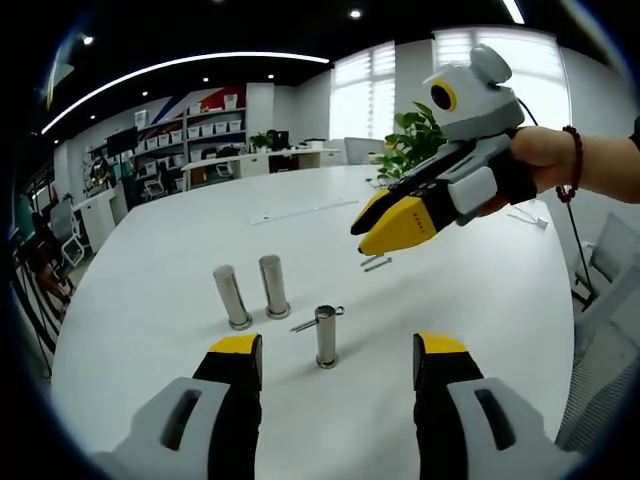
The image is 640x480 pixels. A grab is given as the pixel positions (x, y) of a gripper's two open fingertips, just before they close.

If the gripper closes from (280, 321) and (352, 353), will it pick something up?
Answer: Yes

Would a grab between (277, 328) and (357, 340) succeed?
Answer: Yes

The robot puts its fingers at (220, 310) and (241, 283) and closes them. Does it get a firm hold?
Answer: Yes

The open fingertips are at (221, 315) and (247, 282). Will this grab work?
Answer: Yes

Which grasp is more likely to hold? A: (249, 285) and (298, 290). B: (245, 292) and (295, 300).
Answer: A

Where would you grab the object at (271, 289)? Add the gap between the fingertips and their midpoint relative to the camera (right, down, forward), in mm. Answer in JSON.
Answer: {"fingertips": [[259, 300], [284, 273]], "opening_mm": 45, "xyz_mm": [-58, 41, 196]}

